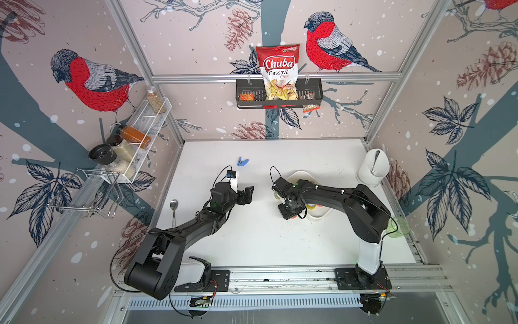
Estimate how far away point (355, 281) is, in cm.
73.0
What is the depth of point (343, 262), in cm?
79.4
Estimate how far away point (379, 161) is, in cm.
96.8
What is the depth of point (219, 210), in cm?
69.2
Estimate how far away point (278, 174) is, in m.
0.855
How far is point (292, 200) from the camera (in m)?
0.688
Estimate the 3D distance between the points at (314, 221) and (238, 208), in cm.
35.6
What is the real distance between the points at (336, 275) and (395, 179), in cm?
59.9
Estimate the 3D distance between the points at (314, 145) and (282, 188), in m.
0.546
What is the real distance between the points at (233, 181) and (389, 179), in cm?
86.0
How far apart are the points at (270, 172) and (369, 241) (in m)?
0.408
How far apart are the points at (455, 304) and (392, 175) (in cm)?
54.9
